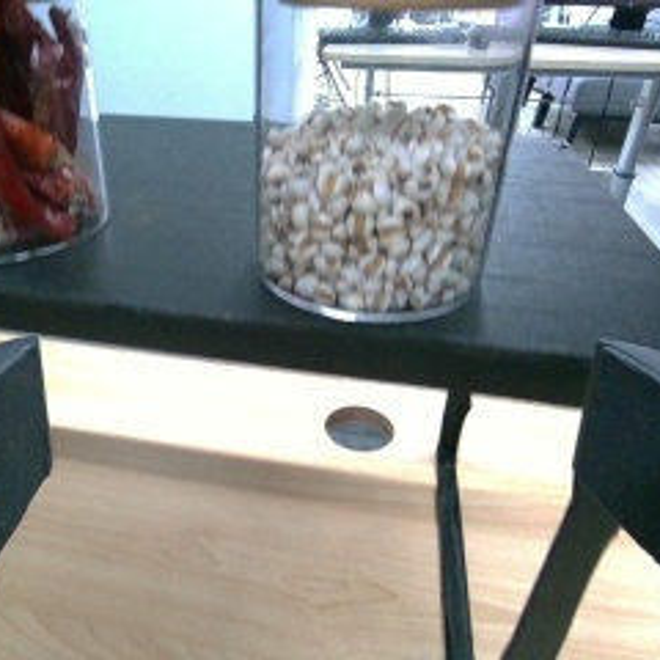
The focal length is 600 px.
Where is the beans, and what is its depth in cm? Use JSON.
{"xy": [380, 207], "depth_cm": 13.2}
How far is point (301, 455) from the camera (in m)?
0.382
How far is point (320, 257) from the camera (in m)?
0.140
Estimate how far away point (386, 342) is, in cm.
14.1
